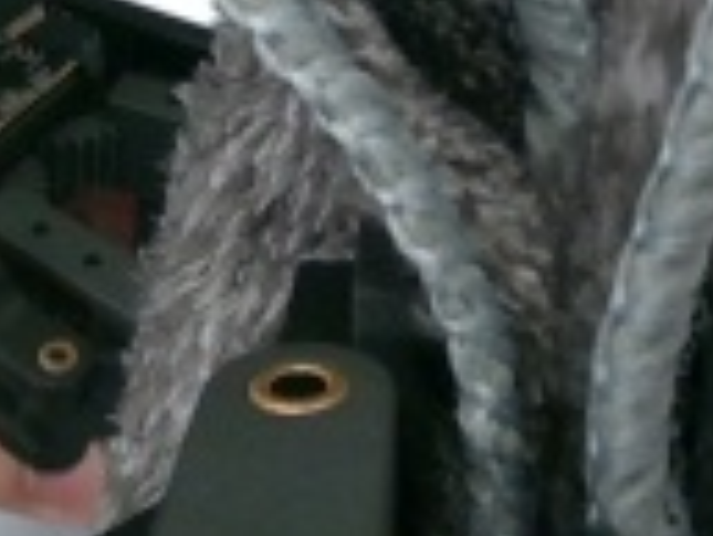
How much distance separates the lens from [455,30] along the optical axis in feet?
0.293

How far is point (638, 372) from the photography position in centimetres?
7.5

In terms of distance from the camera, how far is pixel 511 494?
3.00 inches

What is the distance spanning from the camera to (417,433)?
7.9cm

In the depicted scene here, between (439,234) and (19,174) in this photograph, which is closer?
(439,234)

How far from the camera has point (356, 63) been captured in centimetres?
7.9

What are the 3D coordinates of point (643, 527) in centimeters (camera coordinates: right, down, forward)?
(1.8, 1.6, 7.6)

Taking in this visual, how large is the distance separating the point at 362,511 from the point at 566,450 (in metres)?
0.022

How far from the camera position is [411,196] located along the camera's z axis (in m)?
0.077

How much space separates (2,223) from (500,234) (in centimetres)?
11.7

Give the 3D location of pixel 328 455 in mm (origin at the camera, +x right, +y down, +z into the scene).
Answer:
(-1, 10, 66)

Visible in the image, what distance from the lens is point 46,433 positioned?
173 mm

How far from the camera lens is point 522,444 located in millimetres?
76

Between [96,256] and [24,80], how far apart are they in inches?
1.49

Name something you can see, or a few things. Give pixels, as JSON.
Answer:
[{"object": "cloth", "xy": [527, 19]}]
